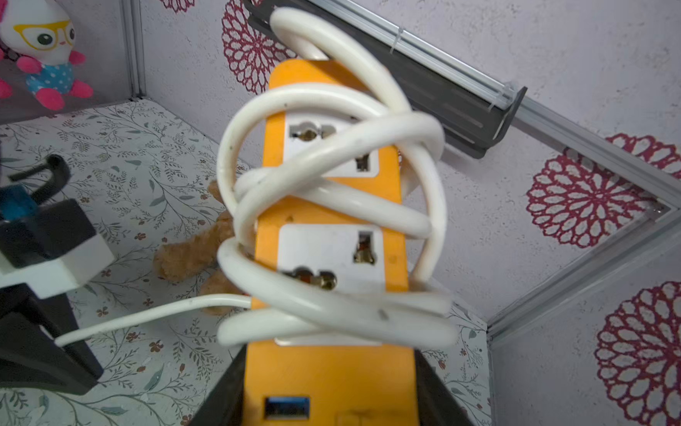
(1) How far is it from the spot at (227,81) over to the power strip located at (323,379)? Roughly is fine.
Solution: The Euclidean distance from the spot at (227,81) to the power strip located at (323,379) measures 76cm.
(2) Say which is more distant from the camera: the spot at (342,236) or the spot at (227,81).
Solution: Between the spot at (342,236) and the spot at (227,81), the greater distance from the camera belongs to the spot at (227,81).
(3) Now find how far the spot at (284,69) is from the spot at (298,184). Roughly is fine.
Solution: The estimated distance from the spot at (284,69) to the spot at (298,184) is 5cm.
